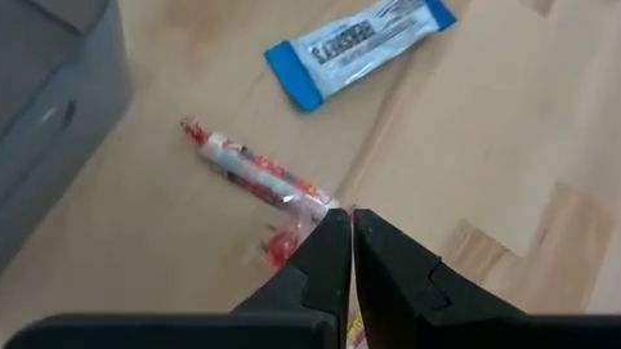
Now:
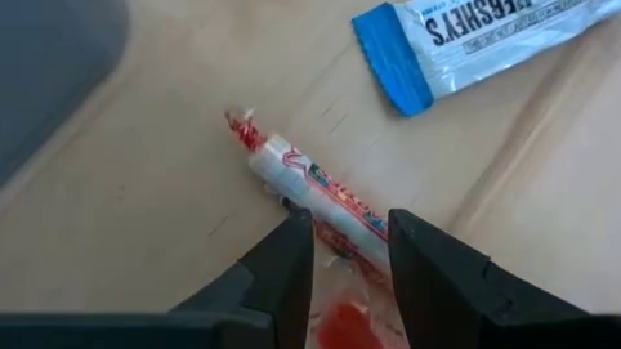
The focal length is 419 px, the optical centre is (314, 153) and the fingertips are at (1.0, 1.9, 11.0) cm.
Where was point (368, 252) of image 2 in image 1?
[287, 196]
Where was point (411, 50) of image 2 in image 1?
[305, 69]
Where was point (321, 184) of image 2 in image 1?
[250, 159]
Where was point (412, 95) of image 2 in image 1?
[310, 97]
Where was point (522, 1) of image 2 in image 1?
[369, 32]
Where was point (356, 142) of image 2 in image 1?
[276, 132]
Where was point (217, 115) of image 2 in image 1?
[175, 124]
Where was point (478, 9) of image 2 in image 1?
[344, 39]
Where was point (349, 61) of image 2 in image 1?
[266, 79]
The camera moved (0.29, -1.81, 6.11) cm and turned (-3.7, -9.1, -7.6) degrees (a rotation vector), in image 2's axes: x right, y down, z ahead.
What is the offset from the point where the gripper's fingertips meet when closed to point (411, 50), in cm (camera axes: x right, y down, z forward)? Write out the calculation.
Match in image 1: (305, 69)
Lens distortion: small
Without the rotation = (305, 69) rotated by (3.7, 9.1, 7.6) degrees = (386, 43)
Parallax in x = 386 - 411 = -25 px
Pixels from centre = 386 - 314 = 72 px
Depth = (focal length * move right - pixels from centre * move ahead) / parallax = (419 * 0.29 - 72 * 6.11) / (-25) = (121.51 - 439.92) / (-25) = -318.41 / (-25) = 12.7 cm
Right of the camera = (x - centre x) * depth / focal length = (411 - 314) * 12.7 / 419 = 2.9 cm
Down from the camera = (y - centre y) * depth / focal length = (50 - 153) * 12.7 / 419 = -3.1 cm
Offset = (right, down, depth) - fingertips = (2.9, -3.1, 12.7) - (1.0, 1.9, 11.0) = (1.9, -5.0, 1.7) cm
Between the fingers? no
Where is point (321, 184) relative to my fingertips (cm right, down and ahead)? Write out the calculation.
Match in image 1: (250, 159)
Lens distortion: small
Without the rotation = (250, 159) rotated by (3.7, 9.1, 7.6) degrees = (318, 128)
Parallax in y = 128 - 184 = -56 px
Pixels from centre = 128 - 153 = -25 px
Depth = (focal length * move down - pixels from centre * move ahead) / parallax = (419 * (-1.81) - (-25) * 6.11) / (-56) = (-758.39 - (-152.75)) / (-56) = -605.64 / (-56) = 10.8 cm
Right of the camera = (x - centre x) * depth / focal length = (321 - 314) * 10.8 / 419 = 0.2 cm
Down from the camera = (y - centre y) * depth / focal length = (184 - 153) * 10.8 / 419 = 0.8 cm
Offset = (right, down, depth) - fingertips = (0.2, 0.8, 10.8) - (1.0, 1.9, 11.0) = (-0.8, -1.1, -0.2) cm
Between the fingers? maybe
